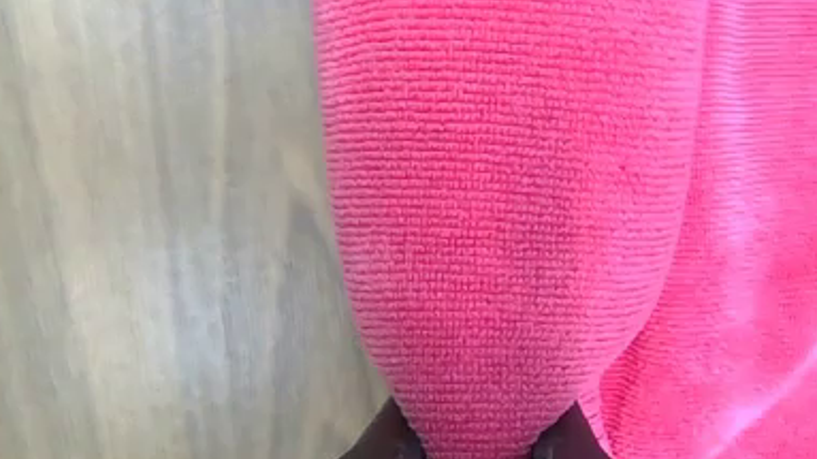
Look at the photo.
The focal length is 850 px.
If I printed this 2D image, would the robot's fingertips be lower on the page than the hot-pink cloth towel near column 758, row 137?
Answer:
Yes.
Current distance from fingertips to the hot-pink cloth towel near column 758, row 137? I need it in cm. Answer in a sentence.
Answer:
Measured at the fingertips, my distance to the hot-pink cloth towel near column 758, row 137 is 7.1 cm.
